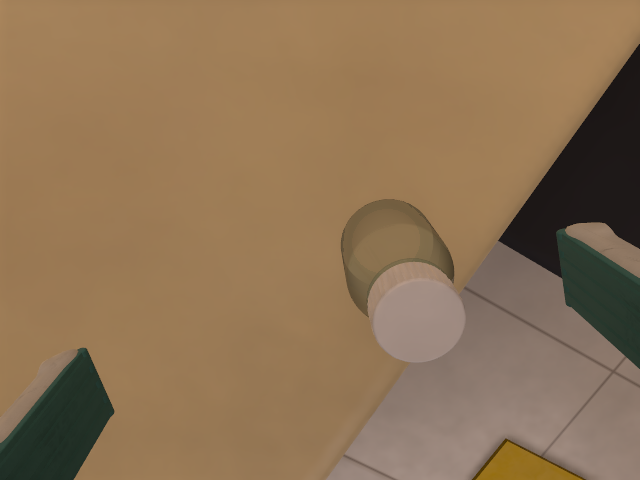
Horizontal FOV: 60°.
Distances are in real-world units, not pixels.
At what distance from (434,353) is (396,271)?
31 millimetres

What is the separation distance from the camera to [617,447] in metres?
1.210

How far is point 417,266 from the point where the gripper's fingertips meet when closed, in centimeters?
4.3

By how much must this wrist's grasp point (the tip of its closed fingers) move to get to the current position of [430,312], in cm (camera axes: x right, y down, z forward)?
(3.6, -0.1, 1.6)

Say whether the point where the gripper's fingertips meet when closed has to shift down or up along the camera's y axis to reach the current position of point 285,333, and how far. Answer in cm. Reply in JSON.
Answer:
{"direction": "down", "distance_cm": 2.2}

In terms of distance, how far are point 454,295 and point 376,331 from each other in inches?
1.12

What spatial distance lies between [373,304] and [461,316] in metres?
0.030

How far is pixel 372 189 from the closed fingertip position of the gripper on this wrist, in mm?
105

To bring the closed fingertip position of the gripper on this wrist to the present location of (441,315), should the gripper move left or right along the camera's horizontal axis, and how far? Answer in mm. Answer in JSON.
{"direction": "right", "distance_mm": 39}

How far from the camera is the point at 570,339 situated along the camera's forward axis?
1124mm

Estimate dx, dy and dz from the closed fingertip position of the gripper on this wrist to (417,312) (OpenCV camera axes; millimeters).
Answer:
(31, -2, 16)

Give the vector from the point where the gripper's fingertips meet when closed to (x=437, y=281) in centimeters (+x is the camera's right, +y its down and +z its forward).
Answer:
(3.7, -1.2, 1.3)

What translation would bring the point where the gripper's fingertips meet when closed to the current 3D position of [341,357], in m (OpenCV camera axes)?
(0.010, 0.035, 0.117)

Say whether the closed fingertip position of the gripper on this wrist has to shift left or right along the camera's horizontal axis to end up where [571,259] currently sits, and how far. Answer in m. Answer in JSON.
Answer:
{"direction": "right", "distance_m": 0.069}

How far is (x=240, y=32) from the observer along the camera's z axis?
0.237 m

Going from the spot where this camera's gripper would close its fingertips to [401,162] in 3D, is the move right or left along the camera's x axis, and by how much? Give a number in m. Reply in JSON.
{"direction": "right", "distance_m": 0.036}

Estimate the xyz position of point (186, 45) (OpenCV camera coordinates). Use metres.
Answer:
(-0.057, -0.083, 0.238)

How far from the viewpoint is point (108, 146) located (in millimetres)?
251

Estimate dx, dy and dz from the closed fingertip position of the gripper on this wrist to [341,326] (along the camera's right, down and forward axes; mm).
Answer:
(10, 18, 111)

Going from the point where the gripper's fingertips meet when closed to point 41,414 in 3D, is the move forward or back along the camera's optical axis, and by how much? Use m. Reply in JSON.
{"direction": "back", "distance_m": 0.028}
